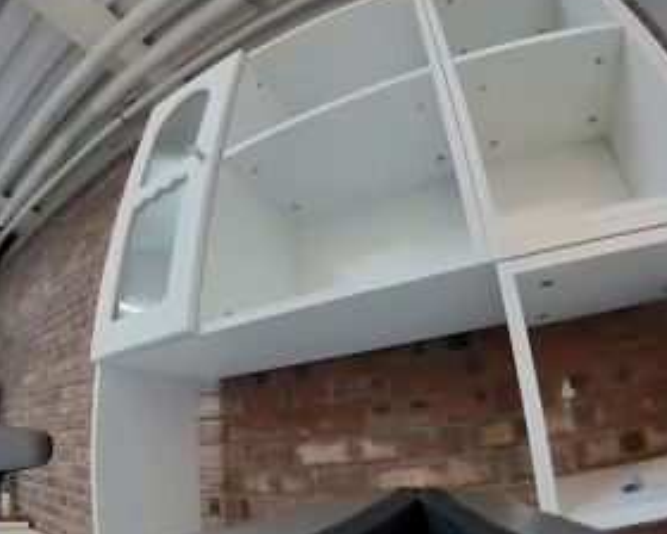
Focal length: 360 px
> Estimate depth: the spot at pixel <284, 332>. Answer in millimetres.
505
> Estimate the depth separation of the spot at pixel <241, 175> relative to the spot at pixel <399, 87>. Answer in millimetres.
166
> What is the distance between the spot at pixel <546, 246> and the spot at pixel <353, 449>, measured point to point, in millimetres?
511
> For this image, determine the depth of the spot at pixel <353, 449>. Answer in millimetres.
622
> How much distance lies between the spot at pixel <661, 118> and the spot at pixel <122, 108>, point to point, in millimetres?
2035
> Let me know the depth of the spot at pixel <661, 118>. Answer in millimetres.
332
